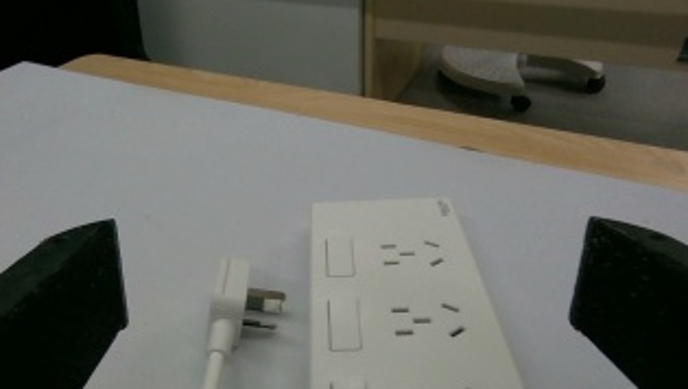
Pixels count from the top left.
Operator: Which is at a greater distance from the camera, the spot at pixel (472, 105) or the spot at pixel (186, 175)?
Robot: the spot at pixel (472, 105)
Operator: Estimate depth: the spot at pixel (592, 241). Roughly is fine. Don't use digits.
Robot: nine centimetres
Operator: Distance of the spot at pixel (357, 16) from the lens? Roughly is fine. Don't use digits.
Robot: one hundred forty-seven centimetres
Operator: How far off is the spot at pixel (341, 81) from whoever took this picture? Roughly is fine. Don't use digits.
Robot: one hundred sixty-one centimetres
Operator: Depth reading at the spot at pixel (202, 55)? Roughly is fine. Don't use digits.
Robot: one hundred seventy-six centimetres
